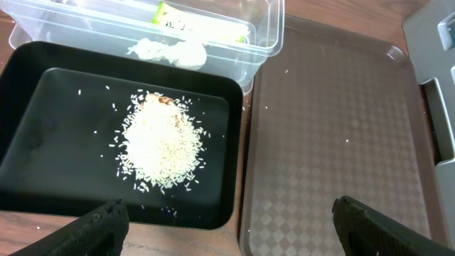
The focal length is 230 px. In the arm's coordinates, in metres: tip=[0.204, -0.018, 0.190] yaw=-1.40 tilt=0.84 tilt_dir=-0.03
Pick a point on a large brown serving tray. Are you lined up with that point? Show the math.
Large brown serving tray: pixel (334, 128)
Where the gripper would land if lowered vertically: (191, 214)
Offset right in the picture ~ 0.213 m
Offset up in the picture ~ 0.127 m
Picture right, in the arm's axes = (cos(yaw), sin(yaw)) = (cos(-1.40), sin(-1.40)) = (0.170, -0.985)
Picture up, in the arm's axes = (-sin(yaw), cos(yaw)) = (0.985, 0.170)
Move = offset right * picture right + offset up * picture up = 0.213 * (0.170, -0.985) + 0.127 * (0.985, 0.170) = (0.161, -0.188) m
New position = tip + move = (0.204, -0.018) + (0.161, -0.188) = (0.365, -0.206) m
Distance to move = sqrt(0.161**2 + (-0.188)**2) = 0.248 m
Lined up (within 0.02 m)? 0.248 >= 0.02, so no
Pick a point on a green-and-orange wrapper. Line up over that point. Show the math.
Green-and-orange wrapper: pixel (174, 20)
Where the gripper would land if lowered vertically: (191, 214)
Offset right in the picture ~ -0.044 m
Offset up in the picture ~ 0.274 m
Picture right, in the arm's axes = (cos(yaw), sin(yaw)) = (cos(-1.40), sin(-1.40)) = (0.170, -0.985)
Picture up, in the arm's axes = (-sin(yaw), cos(yaw)) = (0.985, 0.170)
Move = offset right * picture right + offset up * picture up = -0.044 * (0.170, -0.985) + 0.274 * (0.985, 0.170) = (0.262, 0.090) m
New position = tip + move = (0.204, -0.018) + (0.262, 0.090) = (0.466, 0.072) m
Distance to move = sqrt(0.262**2 + 0.090**2) = 0.277 m
Lined up to begin with (within 0.02 m)? 0.277 >= 0.02, so no
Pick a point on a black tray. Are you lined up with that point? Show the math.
Black tray: pixel (57, 142)
Where the gripper would land if lowered vertically: (191, 214)
Offset right in the picture ~ -0.164 m
Offset up in the picture ~ 0.078 m
Picture right, in the arm's axes = (cos(yaw), sin(yaw)) = (cos(-1.40), sin(-1.40)) = (0.170, -0.985)
Picture up, in the arm's axes = (-sin(yaw), cos(yaw)) = (0.985, 0.170)
Move = offset right * picture right + offset up * picture up = -0.164 * (0.170, -0.985) + 0.078 * (0.985, 0.170) = (0.049, 0.175) m
New position = tip + move = (0.204, -0.018) + (0.049, 0.175) = (0.253, 0.157) m
Distance to move = sqrt(0.049**2 + 0.175**2) = 0.182 m
Lined up (within 0.02 m)? 0.182 >= 0.02, so no
